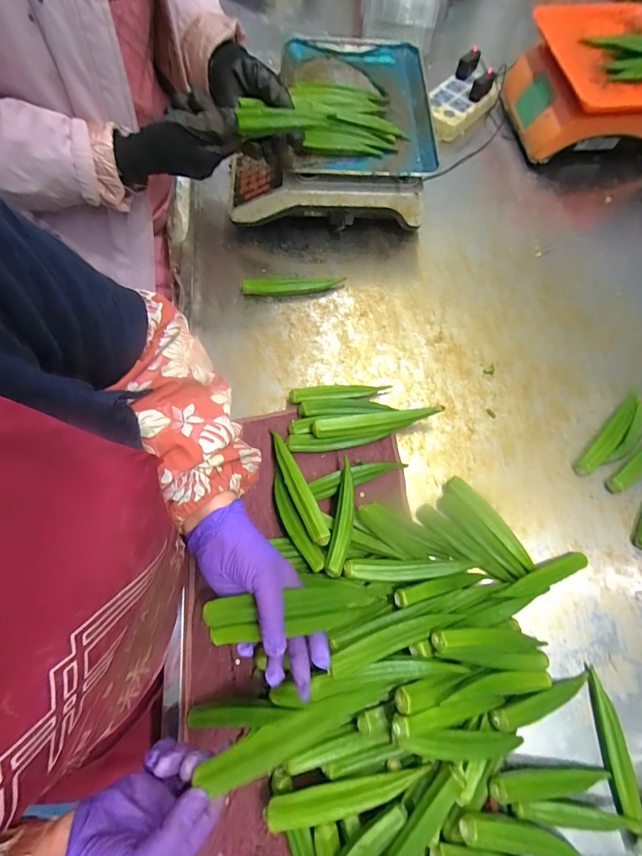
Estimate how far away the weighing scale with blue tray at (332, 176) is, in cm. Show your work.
Opposite edges: (231, 162), (437, 162)
Real size ~ 34.7 cm
Size in pixels = 437 - 231 = 206 px
Focal length ~ 370 px
Distance from the camera = focal length * real size / size in pixels = 370 * 34.7 / 206 = 62.3 cm
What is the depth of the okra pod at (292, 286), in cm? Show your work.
Opposite edges: (240, 287), (339, 287)
Real size ~ 15.6 cm
Size in pixels = 339 - 240 = 99 px
Distance from the camera = focal length * real size / size in pixels = 370 * 15.6 / 99 = 58.3 cm
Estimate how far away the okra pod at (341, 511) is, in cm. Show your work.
Opposite edges: (349, 464), (330, 577)
Real size ~ 13.4 cm
Size in pixels = sqrt((349 - 330)**2 + (577 - 464)**2) = 115 px
Distance from the camera = focal length * real size / size in pixels = 370 * 13.4 / 115 = 43.1 cm
